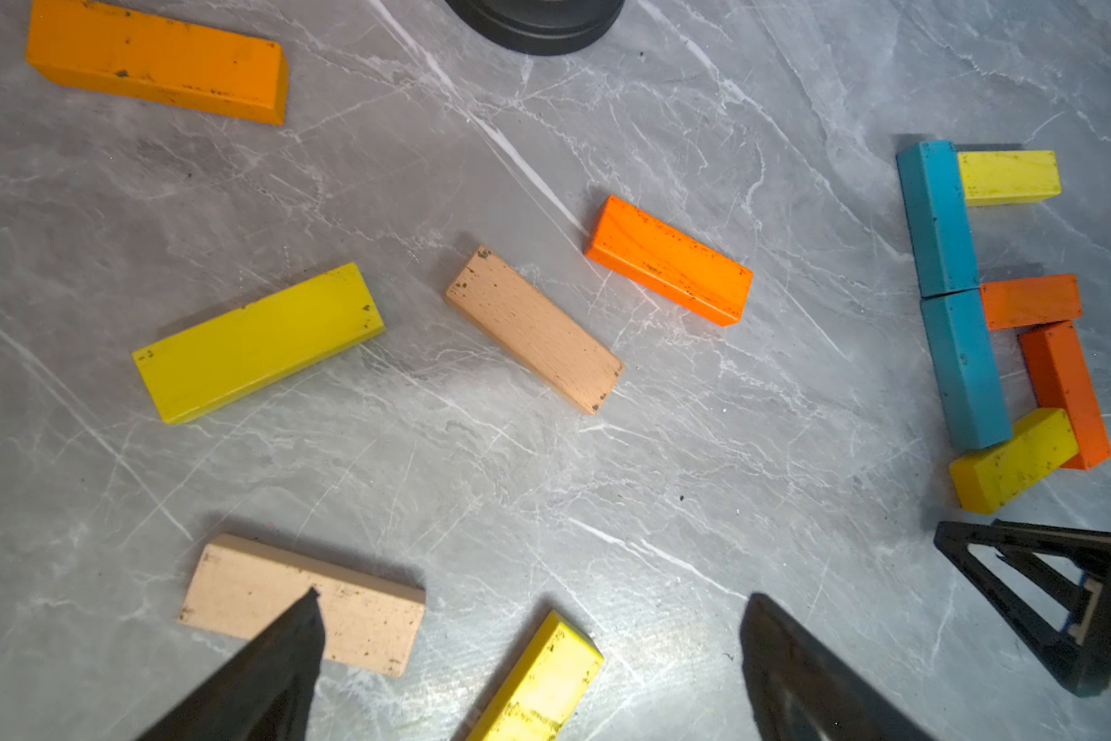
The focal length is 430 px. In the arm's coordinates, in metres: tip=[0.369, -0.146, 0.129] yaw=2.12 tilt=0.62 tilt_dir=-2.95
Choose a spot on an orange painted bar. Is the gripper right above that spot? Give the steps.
Orange painted bar: at (665, 263)
Spot straight below the gripper: (480, 515)
Gap right in the picture ≈ 0.093 m
Gap up in the picture ≈ 0.117 m
Picture right, in the arm's axes = (cos(yaw), sin(yaw)) = (cos(2.12), sin(2.12)) = (-0.522, 0.853)
Picture up, in the arm's axes = (-sin(yaw), cos(yaw)) = (-0.853, -0.522)
Move = gap right × picture right + gap up × picture up = 0.093 × (-0.522, 0.853) + 0.117 × (-0.853, -0.522) = (-0.148, 0.018) m
New position = tip + move = (0.369, -0.146) + (-0.148, 0.018) = (0.221, -0.128) m
Distance to move = √((-0.148)² + 0.018²) = 0.149 m
Lined up (within 0.02 m)? 0.149 ≥ 0.02, so no
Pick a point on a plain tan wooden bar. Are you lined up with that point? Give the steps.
Plain tan wooden bar: at (535, 327)
Spot straight below the gripper: (480, 515)
Gap right in the picture ≈ 0.024 m
Gap up in the picture ≈ 0.083 m
Picture right, in the arm's axes = (cos(yaw), sin(yaw)) = (cos(2.12), sin(2.12)) = (-0.522, 0.853)
Picture up, in the arm's axes = (-sin(yaw), cos(yaw)) = (-0.853, -0.522)
Move = gap right × picture right + gap up × picture up = 0.024 × (-0.522, 0.853) + 0.083 × (-0.853, -0.522) = (-0.083, -0.023) m
New position = tip + move = (0.369, -0.146) + (-0.083, -0.023) = (0.286, -0.169) m
Distance to move = √((-0.083)² + (-0.023)²) = 0.086 m
Lined up (within 0.02 m)? 0.086 ≥ 0.02, so no
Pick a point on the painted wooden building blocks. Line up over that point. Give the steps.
Painted wooden building blocks: at (965, 371)
Spot straight below the gripper: (480, 515)
Gap right in the picture ≈ 0.293 m
Gap up in the picture ≈ 0.069 m
Picture right, in the arm's axes = (cos(yaw), sin(yaw)) = (cos(2.12), sin(2.12)) = (-0.522, 0.853)
Picture up, in the arm's axes = (-sin(yaw), cos(yaw)) = (-0.853, -0.522)
Move = gap right × picture right + gap up × picture up = 0.293 × (-0.522, 0.853) + 0.069 × (-0.853, -0.522) = (-0.212, 0.214) m
New position = tip + move = (0.369, -0.146) + (-0.212, 0.214) = (0.157, 0.068) m
Distance to move = √((-0.212)² + 0.214²) = 0.301 m
Lined up to begin with (within 0.02 m)? 0.301 ≥ 0.02, so no
